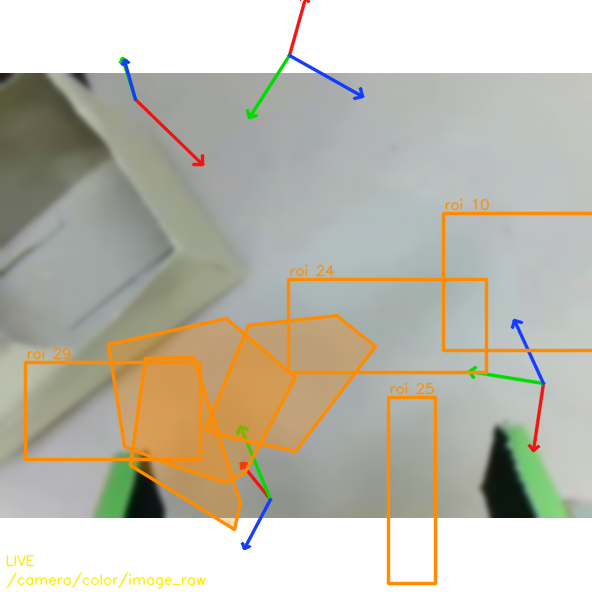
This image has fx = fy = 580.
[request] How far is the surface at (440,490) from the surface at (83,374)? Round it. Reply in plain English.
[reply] My estimate is 6 inches.
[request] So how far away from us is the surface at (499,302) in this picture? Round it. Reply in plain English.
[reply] I'd estimate 9 inches.
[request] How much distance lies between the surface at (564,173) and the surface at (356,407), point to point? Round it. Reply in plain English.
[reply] Just about 5 inches.
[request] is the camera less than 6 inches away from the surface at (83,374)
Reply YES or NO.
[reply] NO.
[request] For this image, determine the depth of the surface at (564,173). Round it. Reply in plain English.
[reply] 9 inches or so.
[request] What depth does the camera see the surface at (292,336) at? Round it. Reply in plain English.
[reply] 10 inches from the camera.
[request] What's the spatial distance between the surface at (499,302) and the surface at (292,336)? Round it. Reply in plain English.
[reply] Straight line: 3 inches.
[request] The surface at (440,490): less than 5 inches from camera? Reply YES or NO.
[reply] NO.
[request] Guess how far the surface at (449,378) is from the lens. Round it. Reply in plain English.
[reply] 9 inches.
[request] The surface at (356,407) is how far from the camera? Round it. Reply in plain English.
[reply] It's roughly 9 inches from the lens.
